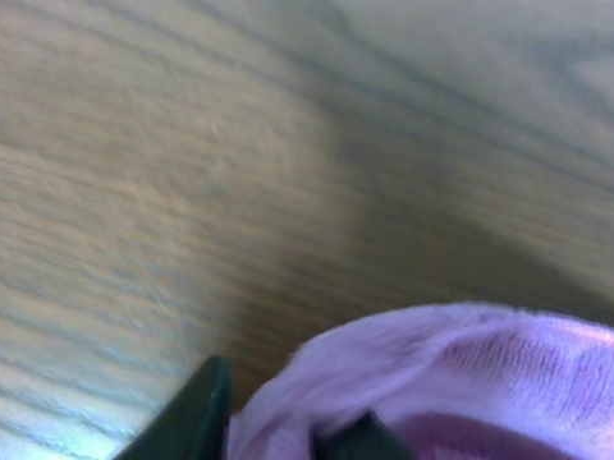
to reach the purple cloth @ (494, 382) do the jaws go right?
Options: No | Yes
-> Yes
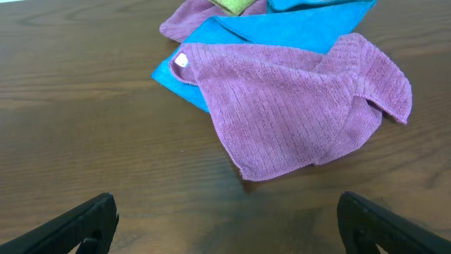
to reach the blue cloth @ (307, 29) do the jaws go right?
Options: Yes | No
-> Yes
